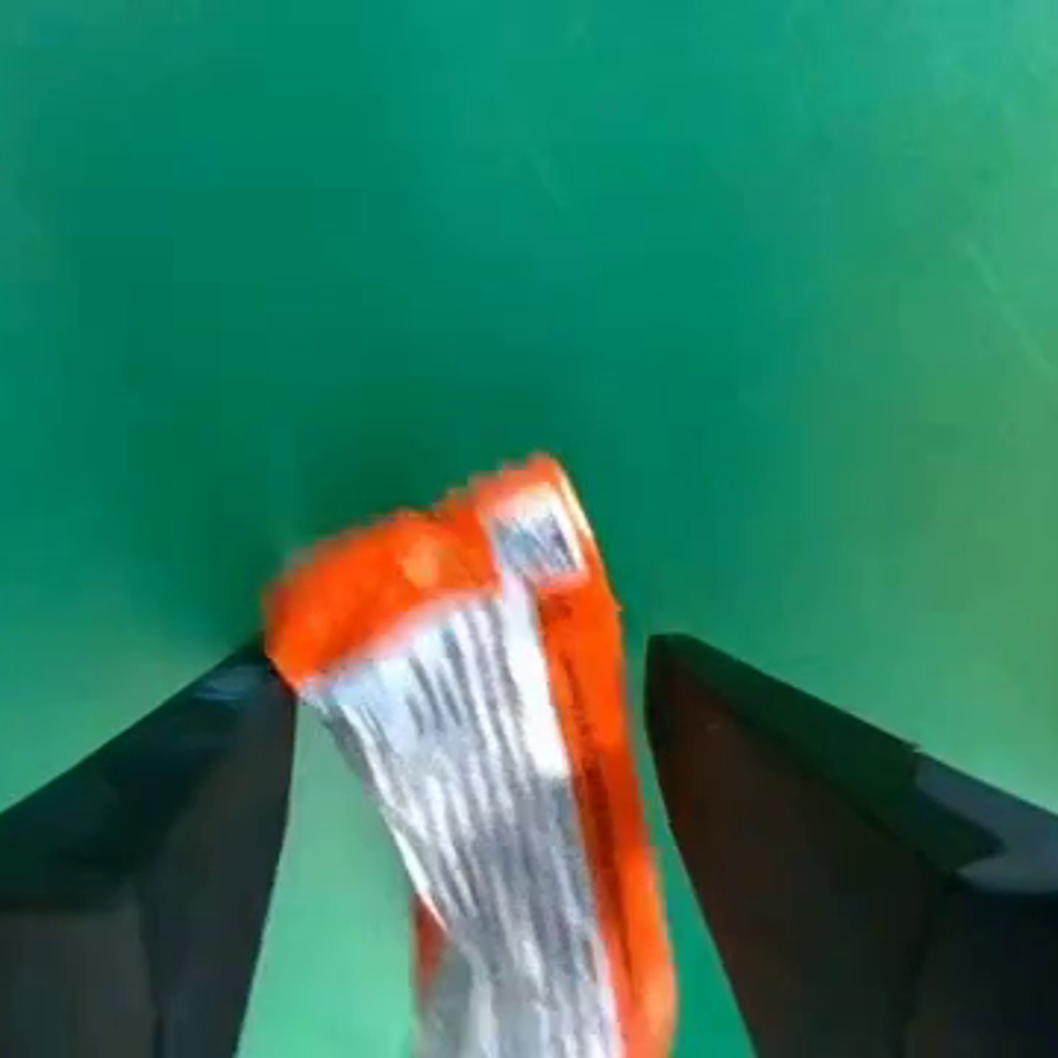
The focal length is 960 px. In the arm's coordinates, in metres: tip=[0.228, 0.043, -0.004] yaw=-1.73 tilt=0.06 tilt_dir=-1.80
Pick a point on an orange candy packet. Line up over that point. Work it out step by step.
Orange candy packet: pixel (480, 733)
Going straight down, the gripper lands at: (493, 687)
Error right in the image ~ -0.004 m
Error up in the image ~ 0.004 m
Image right, in the arm's axes = (cos(yaw), sin(yaw)) = (cos(-1.73), sin(-1.73)) = (-0.159, -0.987)
Image up, in the arm's axes = (-sin(yaw), cos(yaw)) = (0.987, -0.159)
Move = error right * image right + error up * image up = -0.004 * (-0.159, -0.987) + 0.004 * (0.987, -0.159) = (0.005, 0.003) m
Target = tip + move = (0.228, 0.043) + (0.005, 0.003) = (0.233, 0.046) m
Length of the move = sqrt(0.005**2 + 0.003**2) = 0.006 m
Lined up before the move (within 0.02 m)? 0.006 < 0.02, so yes
